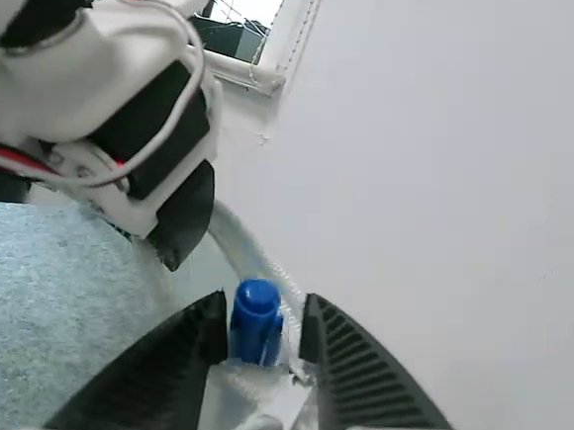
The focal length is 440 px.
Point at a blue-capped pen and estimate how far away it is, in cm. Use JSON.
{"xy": [258, 319], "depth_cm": 12.3}
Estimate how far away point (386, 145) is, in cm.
52.0
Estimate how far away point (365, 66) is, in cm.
53.2
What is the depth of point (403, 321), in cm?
51.4
